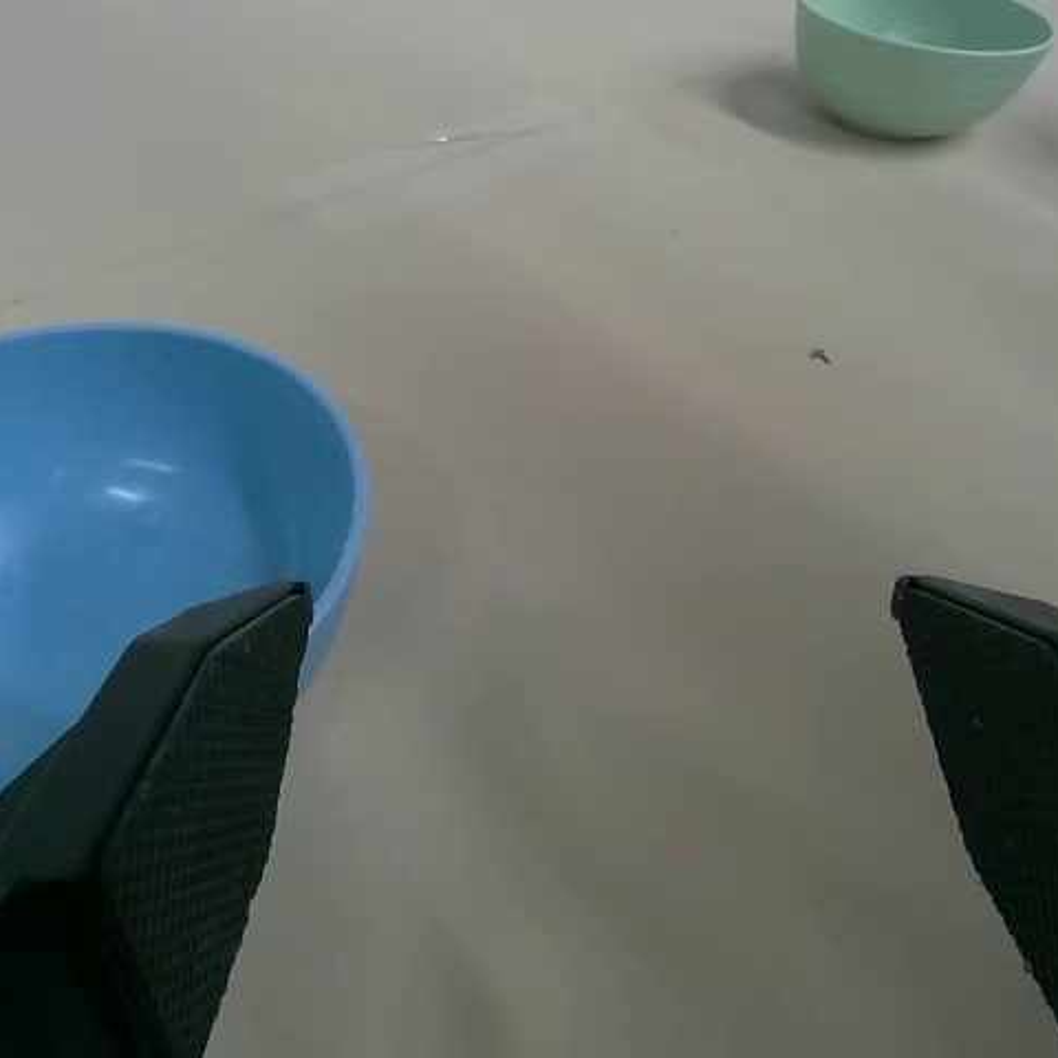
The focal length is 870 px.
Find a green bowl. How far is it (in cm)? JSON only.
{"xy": [900, 67], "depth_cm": 40.9}
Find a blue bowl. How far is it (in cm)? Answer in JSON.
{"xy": [36, 494], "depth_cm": 22.1}
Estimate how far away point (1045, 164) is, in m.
0.442
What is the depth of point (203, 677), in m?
0.072
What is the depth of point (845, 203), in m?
0.399
